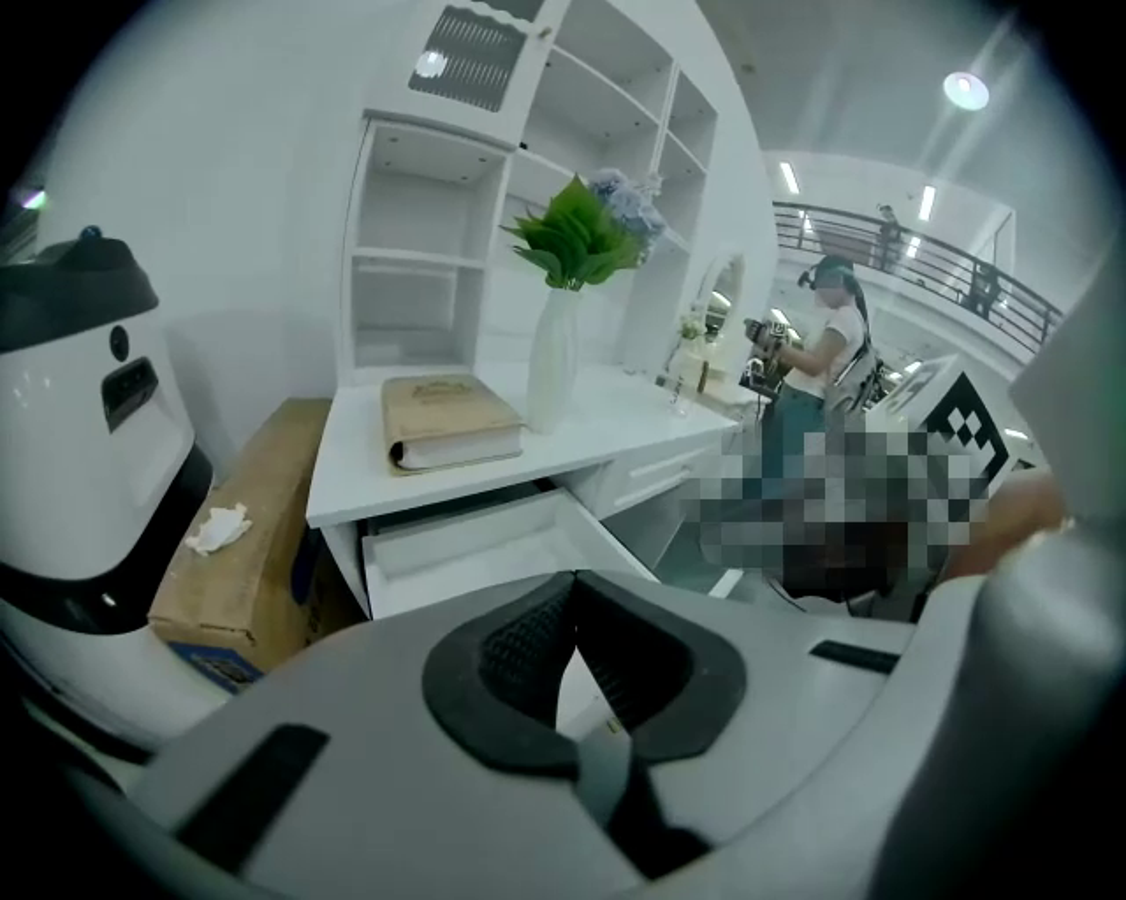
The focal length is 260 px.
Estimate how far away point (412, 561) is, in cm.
34.5
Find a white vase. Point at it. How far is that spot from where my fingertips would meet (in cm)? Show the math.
Where the fingertips would meet: at (584, 568), depth ~ 11.0 cm
White vase: at (553, 366), depth ~ 35.2 cm
Ahead = object depth - fingertip depth = 35.2 - 11.0 = 24.2 cm
Right of the fingertips ~ -2.5 cm
Down from the fingertips ~ -16.2 cm
Straight-line distance = sqrt(ahead**2 + right**2 + down**2) = sqrt(24.2**2 + (-2.5)**2 + (-16.2)**2) = 29.2 cm
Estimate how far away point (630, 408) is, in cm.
62.0
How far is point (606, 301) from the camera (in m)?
0.973
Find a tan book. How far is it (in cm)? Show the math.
Position in the image: (440, 420)
Edge pixels: (383, 427), (516, 414)
Apparent size = sqrt((516 - 383)**2 + (427 - 414)**2) = 134 px
Actual size ~ 15.7 cm
Depth = focal length * actual size / apparent size = 260 * 15.7 / 134 = 30.5 cm
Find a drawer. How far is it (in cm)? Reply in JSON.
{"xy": [424, 563], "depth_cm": 36.2}
